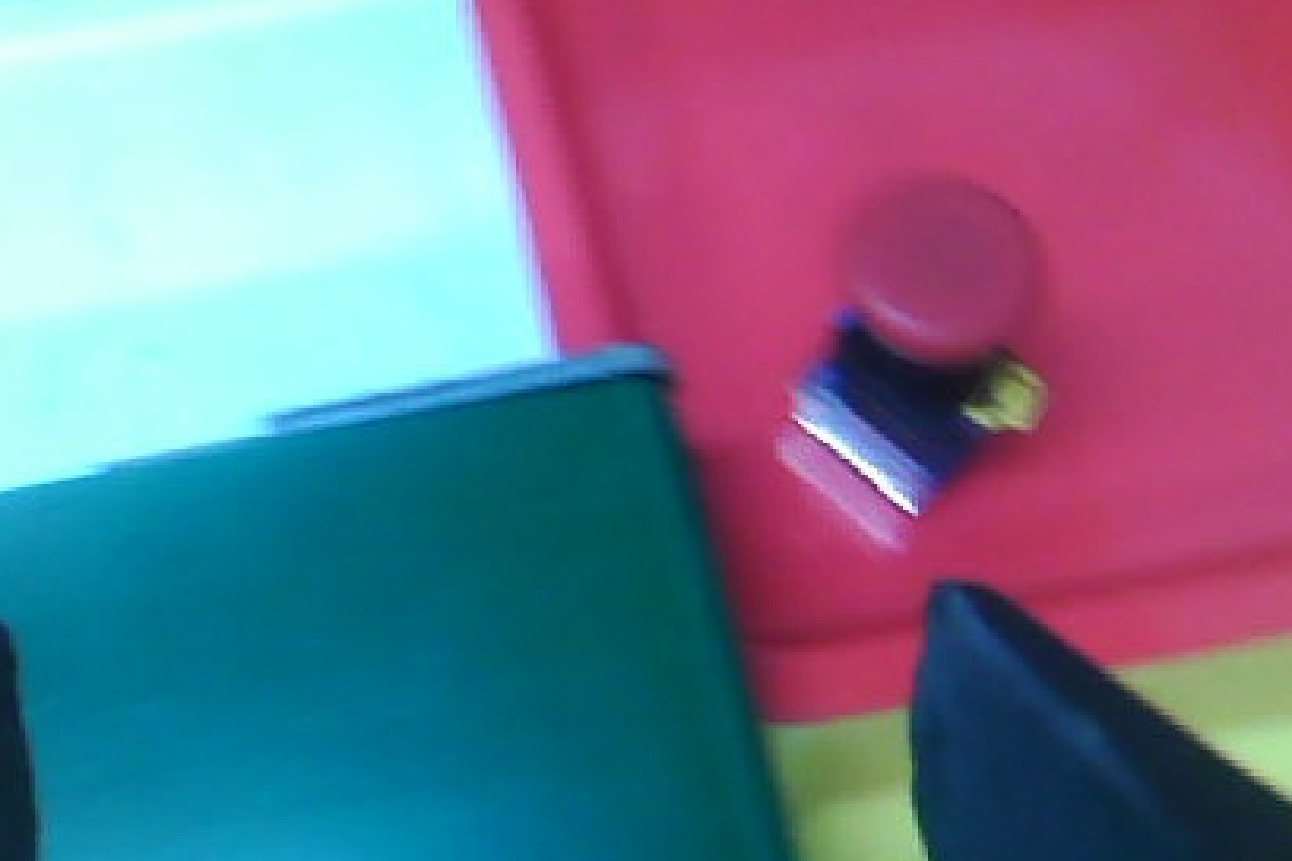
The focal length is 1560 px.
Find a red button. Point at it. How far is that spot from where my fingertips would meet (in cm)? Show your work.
Where the fingertips would meet: pixel (495, 726), depth ~ 11.7 cm
Red button: pixel (942, 254), depth ~ 29.6 cm
Ahead = object depth - fingertip depth = 29.6 - 11.7 = 17.9 cm
Right of the fingertips ~ 8.9 cm
Down from the fingertips ~ -4.0 cm
Straight-line distance = sqrt(ahead**2 + right**2 + down**2) = sqrt(17.9**2 + 8.9**2 + (-4.0)**2) = 20.4 cm
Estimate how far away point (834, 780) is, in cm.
32.2
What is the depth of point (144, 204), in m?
0.40
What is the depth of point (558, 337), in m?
0.35
